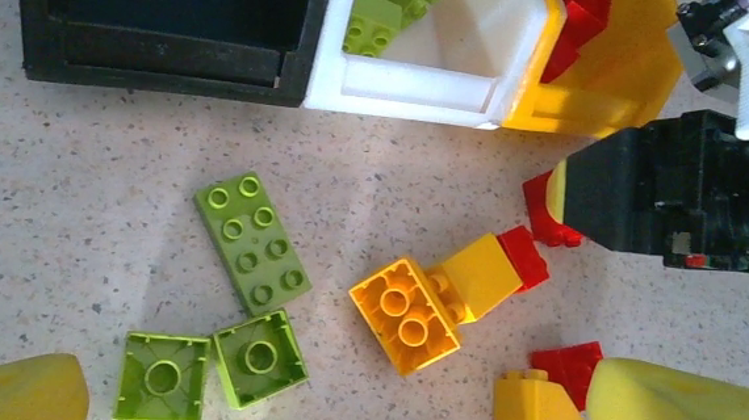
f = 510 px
Seen through the front of a slide of this image, which side holds the green square, left or right?
Left
With the camera held level facing north, which way from centre lies the green square, west or east?
West
If this photo were cropped to just its right half, would most of the green plate at (x=252, y=240) survive the crop?
No
To slide the green plate at (x=252, y=240) toward the centre of the photo, which side of it should I push, left or right?
Left
If the frame stays fixed, which way must the picture move to put the black bin at (x=171, y=59) in the centre, left or right?
Right
